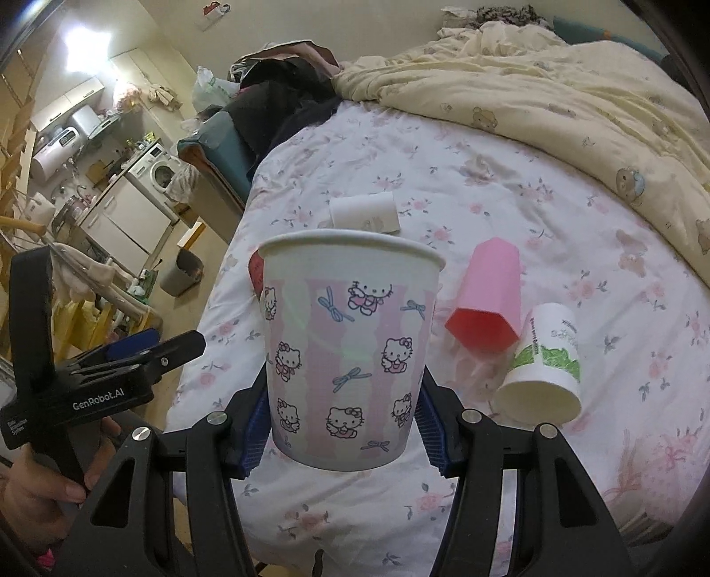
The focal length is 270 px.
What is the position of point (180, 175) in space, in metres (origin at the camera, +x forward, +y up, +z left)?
(0.774, 0.423, 0.578)

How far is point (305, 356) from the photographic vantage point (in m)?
0.078

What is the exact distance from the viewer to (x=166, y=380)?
114.9 centimetres

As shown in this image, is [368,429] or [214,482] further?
[368,429]

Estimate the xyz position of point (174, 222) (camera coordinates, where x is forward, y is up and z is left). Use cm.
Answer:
(239.0, 76.2, 177.3)

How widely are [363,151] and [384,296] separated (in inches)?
20.72

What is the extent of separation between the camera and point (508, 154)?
0.340 m

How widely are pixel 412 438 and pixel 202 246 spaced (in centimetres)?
192.4

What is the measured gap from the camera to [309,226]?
443mm

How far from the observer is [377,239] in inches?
3.00

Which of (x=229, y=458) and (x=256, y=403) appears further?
(x=256, y=403)

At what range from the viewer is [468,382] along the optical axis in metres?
0.219

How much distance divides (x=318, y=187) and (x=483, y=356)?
0.404m

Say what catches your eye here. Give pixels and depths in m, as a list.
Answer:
- green-print cup (543,373): 0.138 m

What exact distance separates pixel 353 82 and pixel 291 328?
0.958 m

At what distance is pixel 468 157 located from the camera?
0.385m

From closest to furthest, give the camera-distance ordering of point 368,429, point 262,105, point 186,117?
point 368,429 → point 262,105 → point 186,117

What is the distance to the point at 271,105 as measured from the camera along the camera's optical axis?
29.16 inches
